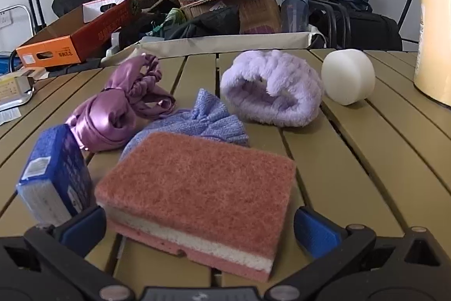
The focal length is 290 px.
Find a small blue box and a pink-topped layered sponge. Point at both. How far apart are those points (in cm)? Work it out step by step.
Small blue box: at (55, 172), depth ≈ 14.7 cm
Pink-topped layered sponge: at (200, 198), depth ≈ 13.7 cm
Gap across the image ≈ 8.2 cm
Depth gap = 14.7 - 13.7 = 1.0 cm
Total distance = sqrt(gap across the image^2 + depth gap^2) = sqrt(8.2^2 + 1.0^2) = 8.3 cm
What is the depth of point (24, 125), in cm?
36.1
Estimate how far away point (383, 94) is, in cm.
31.3
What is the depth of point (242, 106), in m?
0.273
